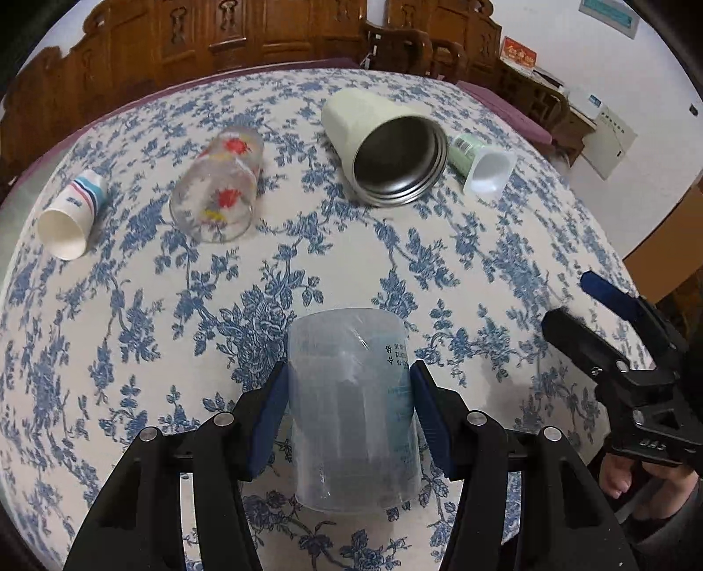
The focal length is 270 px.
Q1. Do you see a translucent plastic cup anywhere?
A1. yes

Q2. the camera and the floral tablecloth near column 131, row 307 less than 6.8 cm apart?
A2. no

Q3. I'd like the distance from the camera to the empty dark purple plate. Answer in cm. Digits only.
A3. can't see any empty dark purple plate

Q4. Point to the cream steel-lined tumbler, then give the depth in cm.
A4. column 382, row 146, 22.2 cm

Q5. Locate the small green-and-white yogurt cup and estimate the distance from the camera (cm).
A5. column 481, row 162, 23.9 cm

